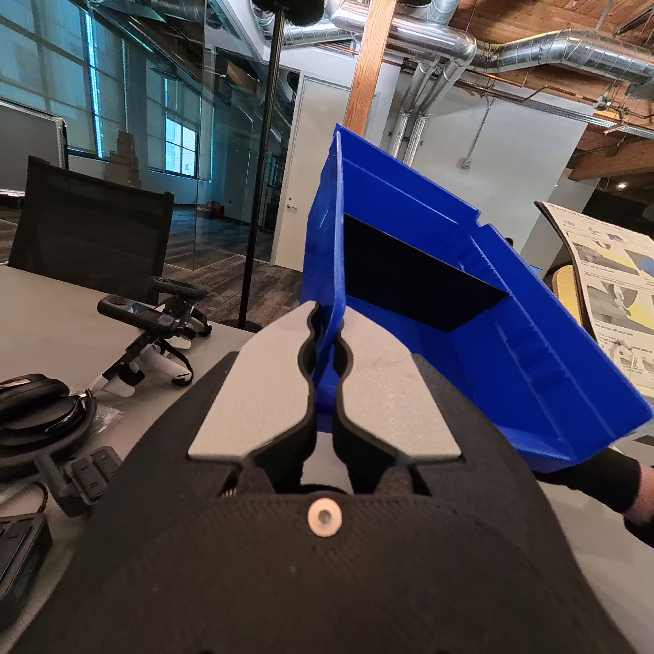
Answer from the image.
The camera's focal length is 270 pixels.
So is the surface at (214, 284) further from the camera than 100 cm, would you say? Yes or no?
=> Yes
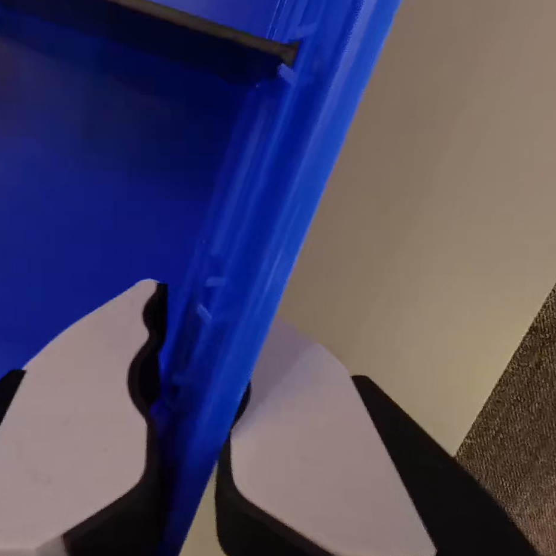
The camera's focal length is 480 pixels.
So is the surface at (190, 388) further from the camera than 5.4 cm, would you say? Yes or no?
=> Yes
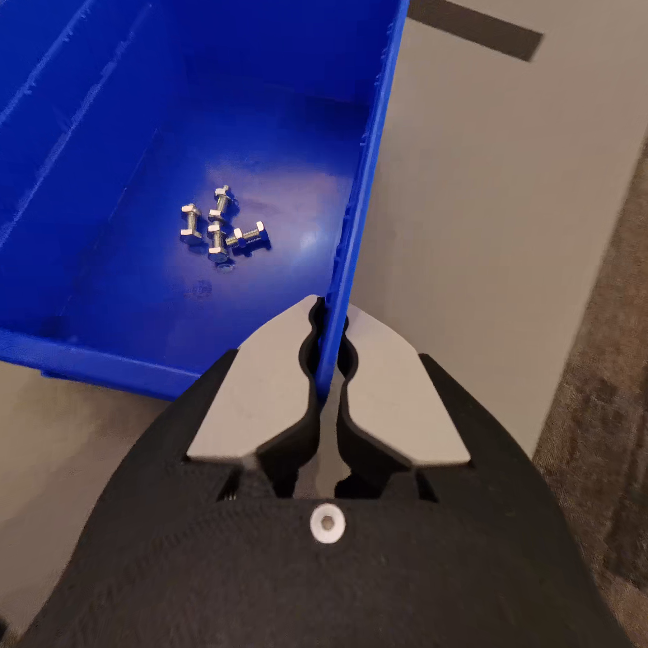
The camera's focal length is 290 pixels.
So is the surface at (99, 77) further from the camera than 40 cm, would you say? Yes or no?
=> No
